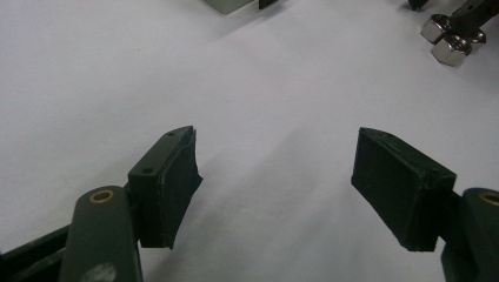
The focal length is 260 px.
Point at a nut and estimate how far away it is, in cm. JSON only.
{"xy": [451, 49], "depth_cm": 18.0}
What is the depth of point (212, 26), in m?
0.166
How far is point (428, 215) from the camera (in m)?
0.066
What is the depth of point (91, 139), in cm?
11.9
